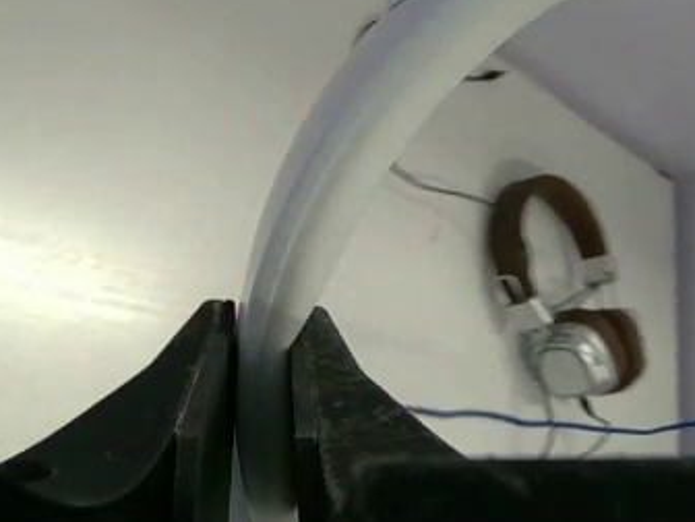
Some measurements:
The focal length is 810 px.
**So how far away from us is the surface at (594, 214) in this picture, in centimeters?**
77.0 cm.

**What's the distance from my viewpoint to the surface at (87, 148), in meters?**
The camera is 0.427 m from the surface at (87, 148).

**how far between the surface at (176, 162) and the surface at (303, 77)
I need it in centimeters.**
Straight line: 13.1 cm.

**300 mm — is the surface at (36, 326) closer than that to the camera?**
No.

